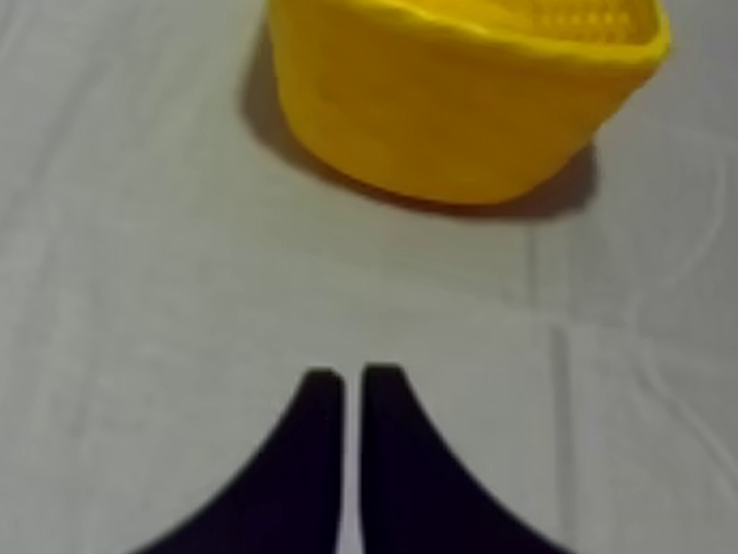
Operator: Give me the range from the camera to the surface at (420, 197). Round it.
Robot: around 36 centimeters
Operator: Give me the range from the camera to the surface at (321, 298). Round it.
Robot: around 33 centimeters
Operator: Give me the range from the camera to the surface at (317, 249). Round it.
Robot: around 34 centimeters
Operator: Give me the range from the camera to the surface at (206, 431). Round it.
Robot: around 28 centimeters
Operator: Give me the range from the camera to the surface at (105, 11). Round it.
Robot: around 41 centimeters
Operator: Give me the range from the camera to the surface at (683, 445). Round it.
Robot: around 32 centimeters
